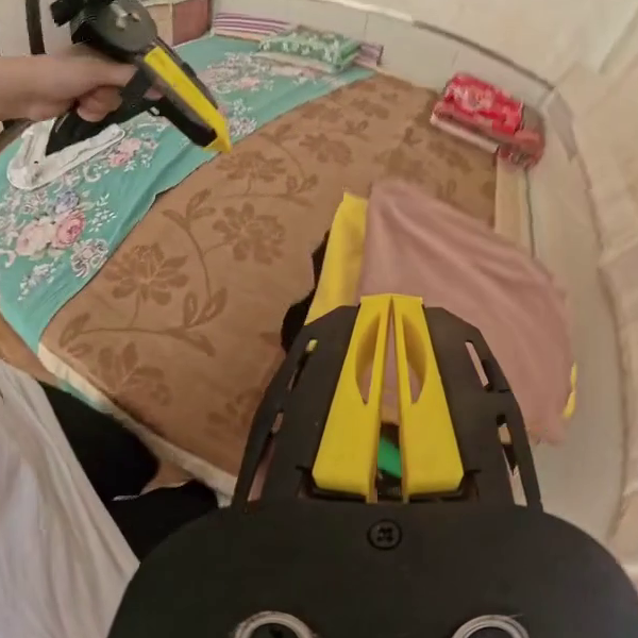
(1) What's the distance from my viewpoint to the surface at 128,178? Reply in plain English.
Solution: The surface at 128,178 sits about 858 mm away.
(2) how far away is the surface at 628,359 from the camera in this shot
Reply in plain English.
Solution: It's 375 mm away.
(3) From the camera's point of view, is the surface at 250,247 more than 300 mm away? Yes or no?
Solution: Yes
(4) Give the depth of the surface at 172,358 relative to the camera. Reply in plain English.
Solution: 624 mm from the camera.
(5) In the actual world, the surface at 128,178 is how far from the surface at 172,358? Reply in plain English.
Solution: It comes to 684 mm.
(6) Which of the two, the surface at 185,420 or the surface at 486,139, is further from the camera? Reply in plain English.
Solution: The surface at 486,139 is further.
